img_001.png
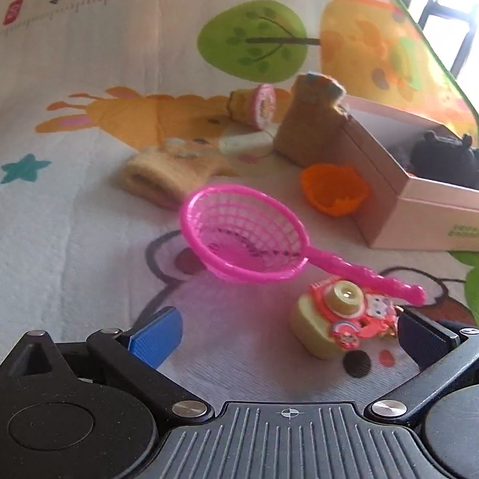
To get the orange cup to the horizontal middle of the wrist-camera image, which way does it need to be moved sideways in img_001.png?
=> Left.
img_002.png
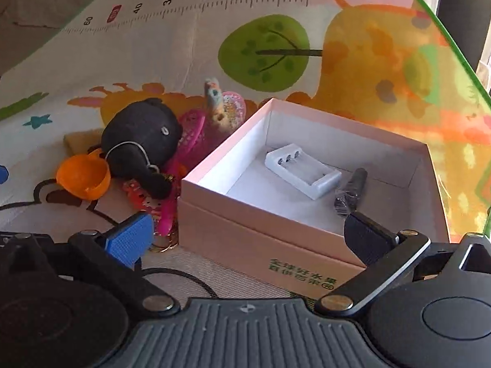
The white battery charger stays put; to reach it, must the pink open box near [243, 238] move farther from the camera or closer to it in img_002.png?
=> Farther.
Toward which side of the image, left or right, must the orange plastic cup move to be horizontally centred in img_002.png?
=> Right.
